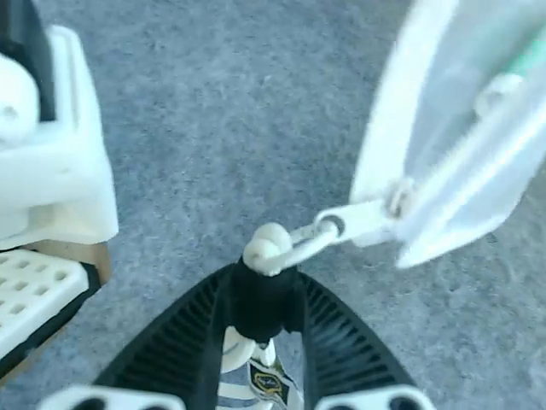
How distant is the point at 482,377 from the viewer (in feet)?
0.696

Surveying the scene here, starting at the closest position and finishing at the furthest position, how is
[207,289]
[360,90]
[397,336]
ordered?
[207,289] < [397,336] < [360,90]

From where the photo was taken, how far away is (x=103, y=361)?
176mm

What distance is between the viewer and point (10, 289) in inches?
6.49

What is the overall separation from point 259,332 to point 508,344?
180 millimetres

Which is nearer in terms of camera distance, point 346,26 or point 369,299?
point 369,299

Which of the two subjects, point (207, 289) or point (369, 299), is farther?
point (369, 299)

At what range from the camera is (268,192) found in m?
0.241

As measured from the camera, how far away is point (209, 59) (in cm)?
28.4

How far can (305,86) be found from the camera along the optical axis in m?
0.292

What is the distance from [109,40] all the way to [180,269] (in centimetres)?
17.6

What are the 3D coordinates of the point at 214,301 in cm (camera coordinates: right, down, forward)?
(-2.0, 2.7, 11.0)

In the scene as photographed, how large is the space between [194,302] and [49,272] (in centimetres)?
10.6

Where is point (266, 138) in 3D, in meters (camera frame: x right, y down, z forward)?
(-0.012, -0.045, 0.261)

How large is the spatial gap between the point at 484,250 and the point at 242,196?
16.3 centimetres

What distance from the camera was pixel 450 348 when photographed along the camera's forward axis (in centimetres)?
21.6

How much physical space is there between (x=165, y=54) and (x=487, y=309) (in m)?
0.273

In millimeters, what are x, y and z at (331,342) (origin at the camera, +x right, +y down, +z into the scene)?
(12, 33, 93)

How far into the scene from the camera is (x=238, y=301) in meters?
0.118

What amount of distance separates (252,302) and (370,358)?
0.135 feet

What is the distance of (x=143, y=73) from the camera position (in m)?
0.264

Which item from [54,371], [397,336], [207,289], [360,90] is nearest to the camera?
[207,289]

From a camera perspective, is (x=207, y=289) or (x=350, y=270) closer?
(x=207, y=289)
